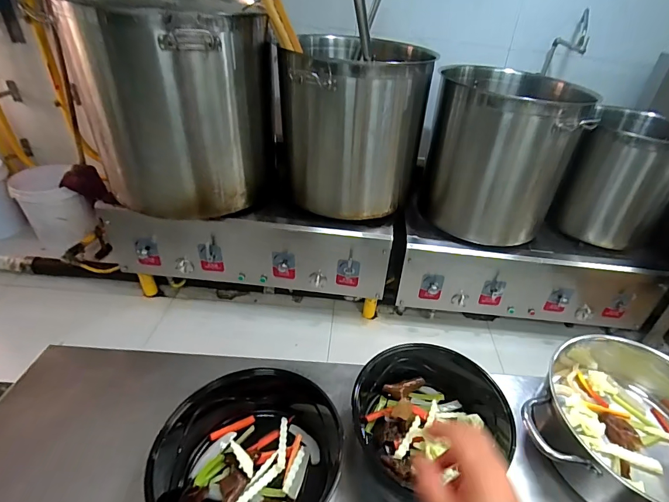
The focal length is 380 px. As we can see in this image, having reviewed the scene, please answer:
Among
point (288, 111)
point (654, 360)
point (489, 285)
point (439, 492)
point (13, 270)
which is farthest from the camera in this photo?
point (13, 270)

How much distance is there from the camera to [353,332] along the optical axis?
6.432ft

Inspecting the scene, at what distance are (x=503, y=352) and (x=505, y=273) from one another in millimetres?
405

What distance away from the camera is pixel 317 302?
2154 mm

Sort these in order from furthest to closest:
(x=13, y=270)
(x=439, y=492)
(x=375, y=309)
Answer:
(x=13, y=270), (x=375, y=309), (x=439, y=492)

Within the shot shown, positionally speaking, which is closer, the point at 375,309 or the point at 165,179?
the point at 165,179

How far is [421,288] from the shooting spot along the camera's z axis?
1797 mm

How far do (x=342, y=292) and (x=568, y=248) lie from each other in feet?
3.634

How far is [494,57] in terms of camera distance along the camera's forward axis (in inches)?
84.27

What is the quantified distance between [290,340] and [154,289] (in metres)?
0.845

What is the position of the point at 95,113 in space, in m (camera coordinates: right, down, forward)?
(-0.863, -0.501, 1.467)

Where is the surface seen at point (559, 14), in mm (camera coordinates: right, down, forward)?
(1236, -1294, 1972)

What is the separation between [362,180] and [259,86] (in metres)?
0.560

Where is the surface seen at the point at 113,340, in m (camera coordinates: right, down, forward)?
(-1.167, 0.476, 2.133)

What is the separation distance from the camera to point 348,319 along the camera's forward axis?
202.3cm

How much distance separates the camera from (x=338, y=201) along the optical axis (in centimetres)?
171.7

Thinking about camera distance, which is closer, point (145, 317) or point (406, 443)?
point (406, 443)

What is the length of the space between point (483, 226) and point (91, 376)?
1.534 meters

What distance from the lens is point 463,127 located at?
1.570 metres

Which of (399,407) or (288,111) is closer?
(399,407)

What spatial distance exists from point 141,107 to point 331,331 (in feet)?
4.162

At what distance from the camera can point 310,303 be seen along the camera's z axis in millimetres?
2170

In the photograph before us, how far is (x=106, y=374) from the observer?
0.696 m
